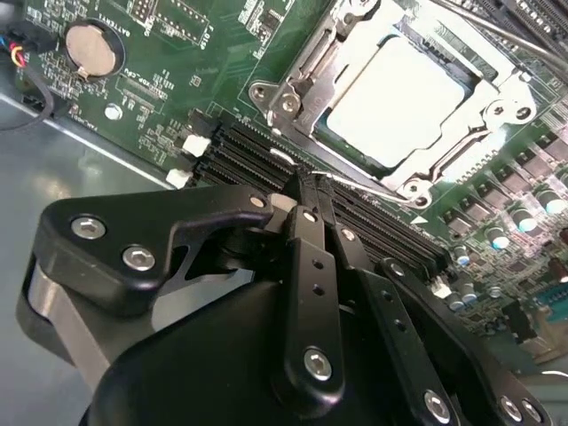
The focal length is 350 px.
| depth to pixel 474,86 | 0.133 m |
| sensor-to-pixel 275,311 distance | 0.078 m |
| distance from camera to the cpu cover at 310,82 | 0.140 m |
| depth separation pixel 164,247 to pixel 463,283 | 0.130 m |
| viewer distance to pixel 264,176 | 0.173 m |
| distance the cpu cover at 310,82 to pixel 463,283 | 0.149 m |
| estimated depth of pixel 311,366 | 0.062 m |
